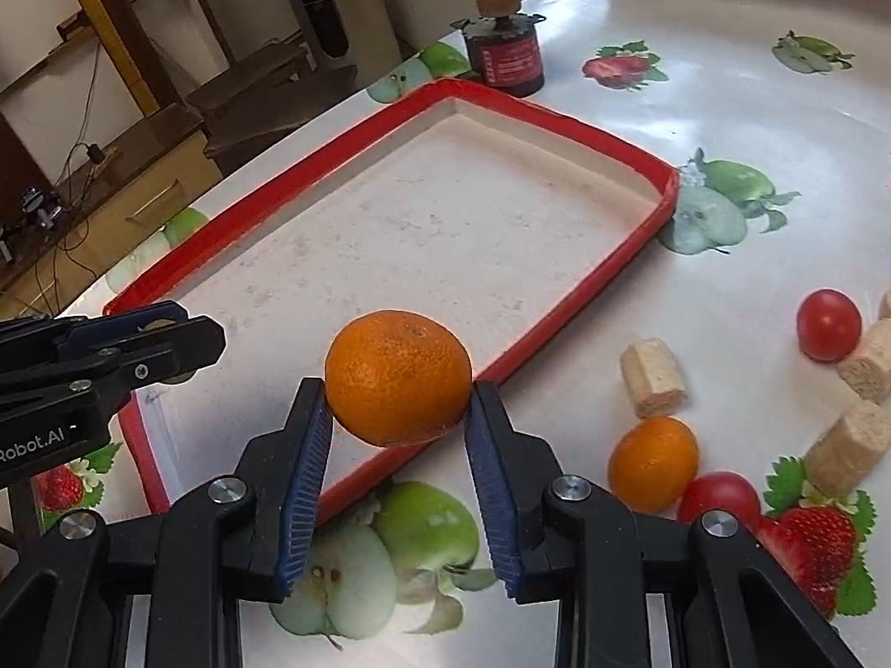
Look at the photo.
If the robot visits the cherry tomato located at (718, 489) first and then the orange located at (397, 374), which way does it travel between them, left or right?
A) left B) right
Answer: A
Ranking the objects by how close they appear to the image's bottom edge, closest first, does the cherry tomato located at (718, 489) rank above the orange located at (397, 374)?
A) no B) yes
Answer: B
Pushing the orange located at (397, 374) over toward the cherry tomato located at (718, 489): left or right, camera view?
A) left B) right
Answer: B
